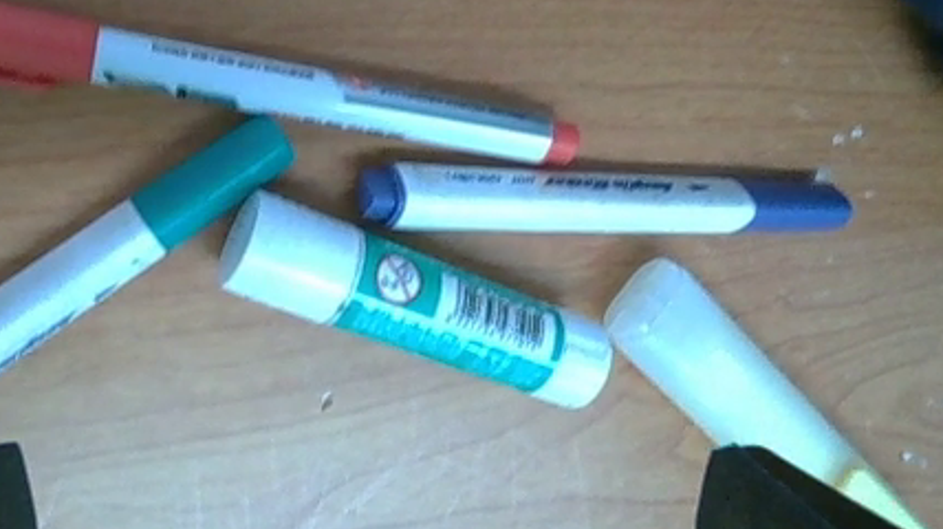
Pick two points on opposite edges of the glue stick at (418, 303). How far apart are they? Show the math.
Physical span ≈ 1.8 cm
Endpoints: (402, 347), (435, 258)
Span in the image = √((435 - 402)² + (347 - 258)²) = 95 px
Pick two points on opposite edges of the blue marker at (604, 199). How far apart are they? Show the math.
Physical span ≈ 1.3 cm
Endpoints: (604, 231), (605, 172)
Span in the image = √((605 - 604)² + (231 - 172)²) = 59 px
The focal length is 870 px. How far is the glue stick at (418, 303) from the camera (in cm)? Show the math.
Depth = focal length · physical span / span in the image = 870 · 1.8 / 95 = 16.5 cm
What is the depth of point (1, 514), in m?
0.087
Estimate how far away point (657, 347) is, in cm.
19.1
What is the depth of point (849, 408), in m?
0.227
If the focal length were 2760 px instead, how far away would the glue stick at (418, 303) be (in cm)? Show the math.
Depth = focal length · physical span / span in the image = 2760 · 1.8 / 95 = 52.3 cm
